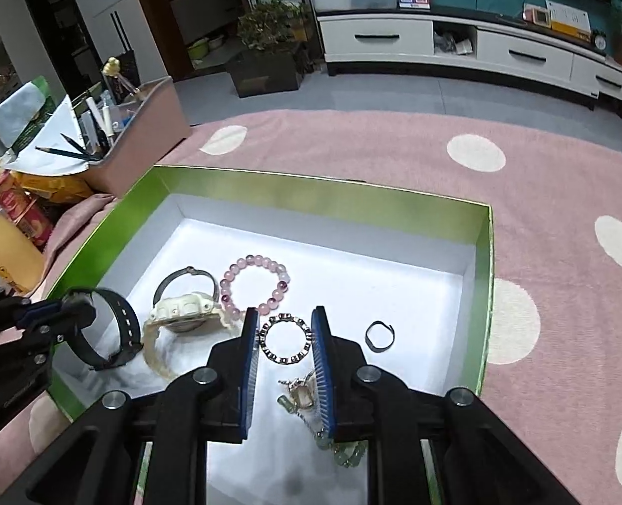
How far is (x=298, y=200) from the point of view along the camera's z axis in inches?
8.52

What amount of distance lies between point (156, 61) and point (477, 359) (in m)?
2.85

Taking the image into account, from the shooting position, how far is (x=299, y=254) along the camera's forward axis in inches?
9.81

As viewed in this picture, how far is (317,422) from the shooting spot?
16.7cm

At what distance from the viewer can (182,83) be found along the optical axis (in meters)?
2.11

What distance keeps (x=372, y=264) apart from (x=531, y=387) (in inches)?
6.05

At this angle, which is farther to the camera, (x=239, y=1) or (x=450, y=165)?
(x=239, y=1)

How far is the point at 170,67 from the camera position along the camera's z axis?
6.724 ft

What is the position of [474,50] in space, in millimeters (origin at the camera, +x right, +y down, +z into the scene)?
(887, -1031, 1179)

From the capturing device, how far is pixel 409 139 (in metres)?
0.33

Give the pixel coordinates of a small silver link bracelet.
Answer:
[285, 339]

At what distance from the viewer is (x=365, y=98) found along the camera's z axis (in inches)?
52.11

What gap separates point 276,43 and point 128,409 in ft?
6.27

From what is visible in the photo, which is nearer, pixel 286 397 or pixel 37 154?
pixel 286 397

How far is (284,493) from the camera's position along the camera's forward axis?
0.461 ft

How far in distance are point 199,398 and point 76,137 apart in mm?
462

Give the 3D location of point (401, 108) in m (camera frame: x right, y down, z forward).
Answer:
(0.419, -0.642, 1.235)
